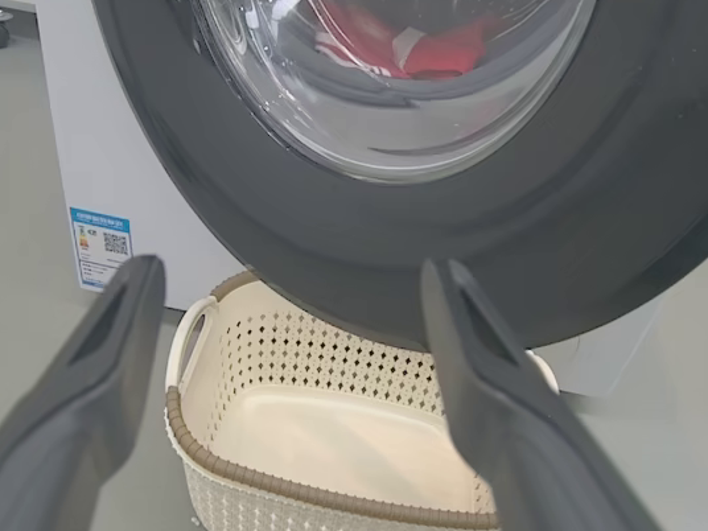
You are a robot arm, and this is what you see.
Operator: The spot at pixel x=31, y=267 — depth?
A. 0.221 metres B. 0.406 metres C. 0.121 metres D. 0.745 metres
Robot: D
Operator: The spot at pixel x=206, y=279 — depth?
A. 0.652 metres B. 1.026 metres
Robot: A
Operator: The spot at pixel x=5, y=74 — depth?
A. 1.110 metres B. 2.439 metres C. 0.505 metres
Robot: A
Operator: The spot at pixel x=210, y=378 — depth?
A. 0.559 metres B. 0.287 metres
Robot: A
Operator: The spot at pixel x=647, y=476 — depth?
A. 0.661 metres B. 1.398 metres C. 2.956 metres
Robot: A
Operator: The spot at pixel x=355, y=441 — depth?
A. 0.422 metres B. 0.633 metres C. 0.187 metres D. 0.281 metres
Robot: B
